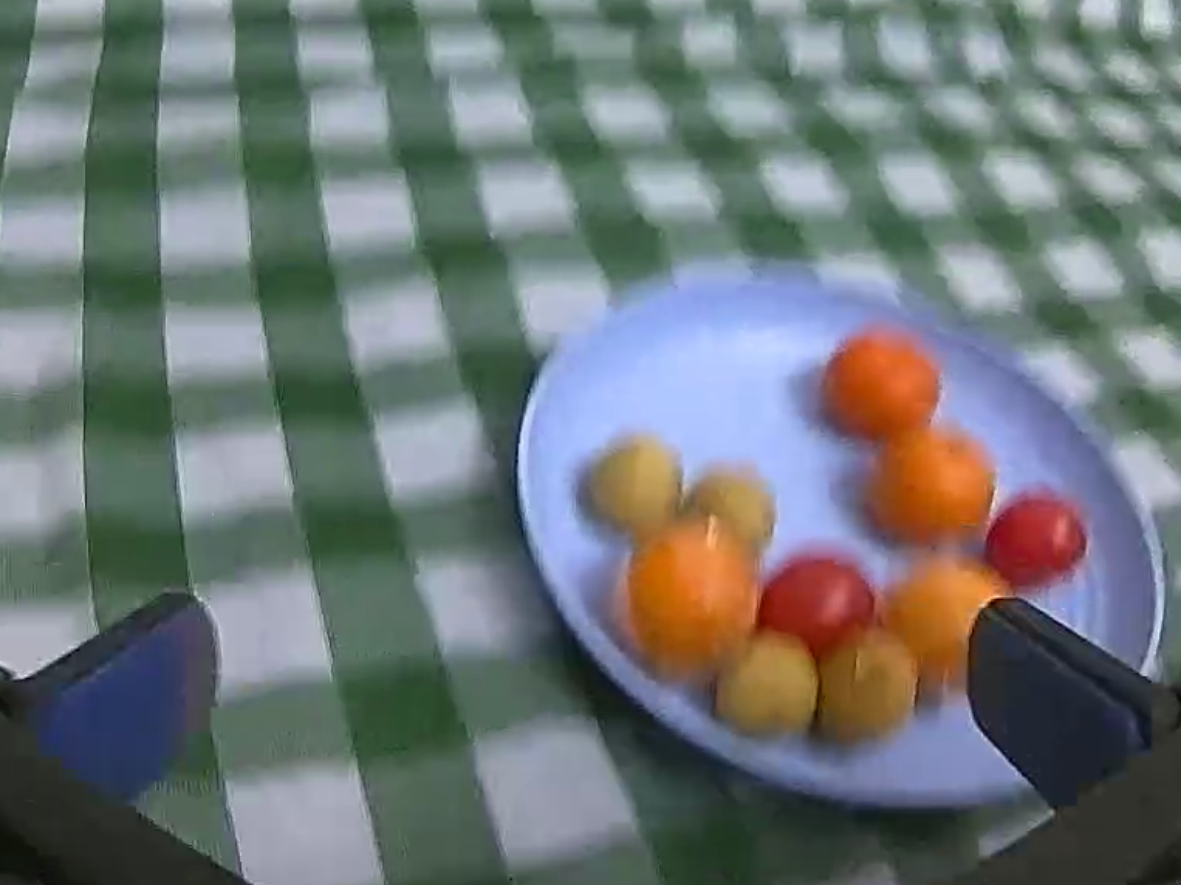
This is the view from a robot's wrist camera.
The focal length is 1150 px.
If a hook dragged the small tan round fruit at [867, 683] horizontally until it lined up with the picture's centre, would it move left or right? left
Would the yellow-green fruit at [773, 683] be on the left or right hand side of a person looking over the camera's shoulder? right
